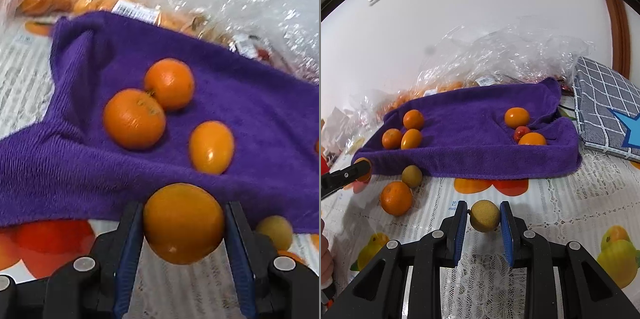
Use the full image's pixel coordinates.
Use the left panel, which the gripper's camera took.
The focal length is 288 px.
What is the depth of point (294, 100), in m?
0.360
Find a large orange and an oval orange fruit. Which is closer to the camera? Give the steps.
Large orange: pixel (183, 222), depth ≈ 10.5 cm
Oval orange fruit: pixel (211, 147), depth ≈ 19.2 cm
Comparison: 10.5 < 19.2
Closer to the camera: large orange
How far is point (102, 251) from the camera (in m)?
0.085
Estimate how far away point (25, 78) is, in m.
0.207
